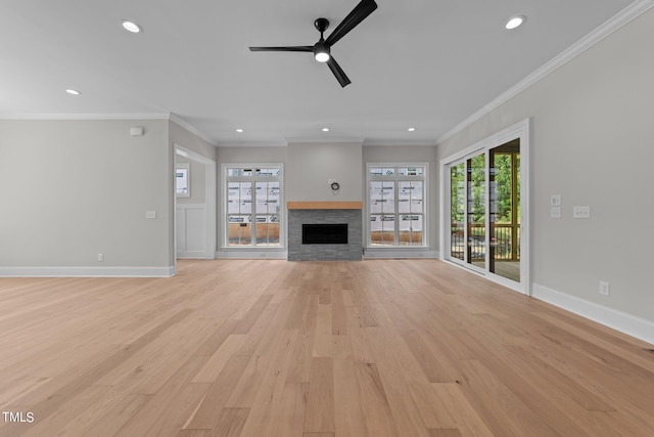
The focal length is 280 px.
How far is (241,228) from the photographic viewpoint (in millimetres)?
7039

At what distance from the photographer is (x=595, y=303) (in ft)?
8.80

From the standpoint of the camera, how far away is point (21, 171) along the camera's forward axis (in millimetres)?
4758

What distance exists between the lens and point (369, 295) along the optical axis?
11.8ft

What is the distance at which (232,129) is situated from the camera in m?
5.77

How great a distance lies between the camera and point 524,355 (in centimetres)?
201

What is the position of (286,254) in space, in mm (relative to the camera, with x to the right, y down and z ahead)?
(-989, 877, 6926)

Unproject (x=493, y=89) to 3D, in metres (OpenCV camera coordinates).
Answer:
(2.28, -1.76, 3.87)

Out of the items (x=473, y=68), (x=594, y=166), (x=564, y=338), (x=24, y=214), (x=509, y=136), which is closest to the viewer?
(x=564, y=338)

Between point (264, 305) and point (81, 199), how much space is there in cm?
402

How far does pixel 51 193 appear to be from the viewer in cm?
477

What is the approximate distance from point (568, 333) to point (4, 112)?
8.19m

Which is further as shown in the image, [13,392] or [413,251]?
[413,251]

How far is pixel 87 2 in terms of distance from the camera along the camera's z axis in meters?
2.26

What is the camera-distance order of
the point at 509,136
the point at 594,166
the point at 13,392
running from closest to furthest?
the point at 13,392, the point at 594,166, the point at 509,136

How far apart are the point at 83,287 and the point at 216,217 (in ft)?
10.1

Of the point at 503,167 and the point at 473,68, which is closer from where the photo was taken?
the point at 473,68

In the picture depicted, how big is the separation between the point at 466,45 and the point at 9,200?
7.14 m

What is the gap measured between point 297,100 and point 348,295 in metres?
2.93

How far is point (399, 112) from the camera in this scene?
4.79 meters

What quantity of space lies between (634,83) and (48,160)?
768cm

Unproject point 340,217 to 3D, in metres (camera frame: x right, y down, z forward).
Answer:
(0.32, -0.02, 6.59)

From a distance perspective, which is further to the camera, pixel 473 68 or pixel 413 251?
pixel 413 251
